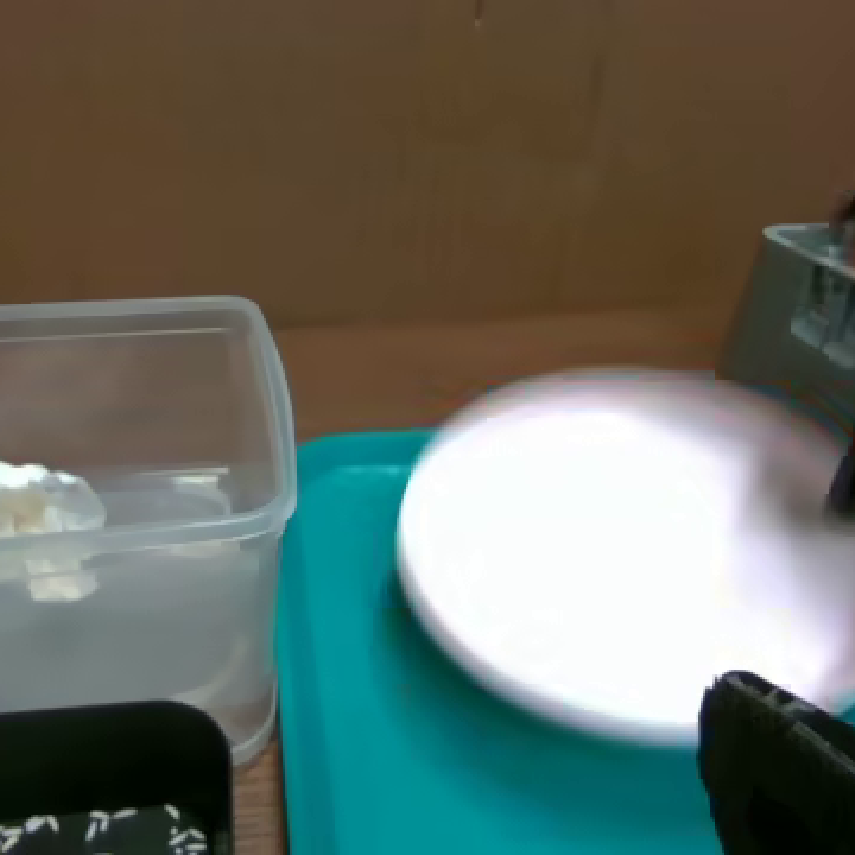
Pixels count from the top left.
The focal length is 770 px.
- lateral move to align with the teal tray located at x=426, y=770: Right: 3.2 centimeters.
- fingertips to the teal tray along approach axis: 12.2 centimeters.
